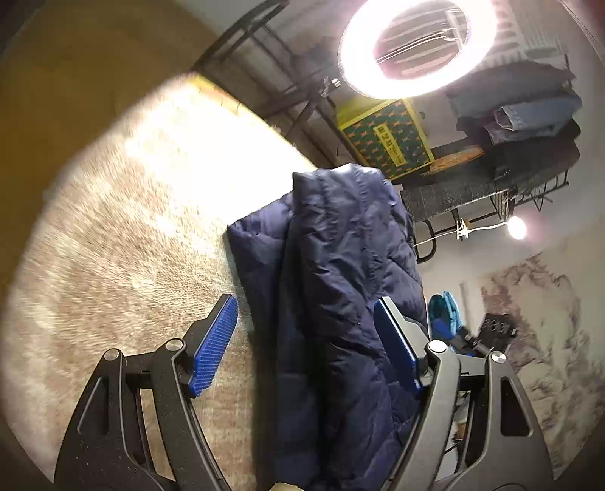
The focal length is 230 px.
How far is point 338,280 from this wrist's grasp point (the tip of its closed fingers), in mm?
31

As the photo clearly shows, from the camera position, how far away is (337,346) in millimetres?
130

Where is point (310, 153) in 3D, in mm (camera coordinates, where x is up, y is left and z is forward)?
(390, -33, 1002)

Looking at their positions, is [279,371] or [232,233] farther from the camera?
[232,233]

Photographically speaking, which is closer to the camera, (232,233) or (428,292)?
(232,233)

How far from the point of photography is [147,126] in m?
0.126

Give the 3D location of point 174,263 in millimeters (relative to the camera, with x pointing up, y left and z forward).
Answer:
(-14, 79, 128)

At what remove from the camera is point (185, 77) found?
0.541ft

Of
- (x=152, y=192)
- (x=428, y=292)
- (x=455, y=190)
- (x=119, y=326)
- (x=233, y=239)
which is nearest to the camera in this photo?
(x=119, y=326)

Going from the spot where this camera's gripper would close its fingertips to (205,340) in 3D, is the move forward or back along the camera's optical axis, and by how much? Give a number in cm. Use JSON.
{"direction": "back", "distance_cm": 5.2}

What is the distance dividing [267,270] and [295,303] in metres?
0.031

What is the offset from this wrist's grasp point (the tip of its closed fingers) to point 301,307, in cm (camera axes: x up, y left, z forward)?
(-0.8, 0.1, 1.5)

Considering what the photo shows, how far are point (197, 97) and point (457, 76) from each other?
395mm

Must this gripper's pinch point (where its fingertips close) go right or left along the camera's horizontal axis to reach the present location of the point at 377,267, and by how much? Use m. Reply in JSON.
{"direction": "right", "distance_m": 0.061}

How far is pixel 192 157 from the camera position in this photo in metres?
0.152

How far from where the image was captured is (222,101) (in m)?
0.193

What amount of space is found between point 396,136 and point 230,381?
0.831 m

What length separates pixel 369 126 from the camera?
69.5cm

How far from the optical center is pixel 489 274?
1227mm

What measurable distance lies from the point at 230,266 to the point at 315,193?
8.0cm

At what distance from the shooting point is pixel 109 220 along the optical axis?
100mm

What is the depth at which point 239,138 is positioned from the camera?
0.193 m

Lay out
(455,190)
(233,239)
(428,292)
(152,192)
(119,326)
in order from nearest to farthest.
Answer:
(119,326) → (152,192) → (233,239) → (455,190) → (428,292)

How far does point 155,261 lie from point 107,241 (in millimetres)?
33

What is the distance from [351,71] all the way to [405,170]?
70.2 cm

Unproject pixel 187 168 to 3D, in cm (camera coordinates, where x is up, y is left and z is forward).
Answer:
(5.2, 8.3, 14.8)

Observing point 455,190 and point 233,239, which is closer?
point 233,239
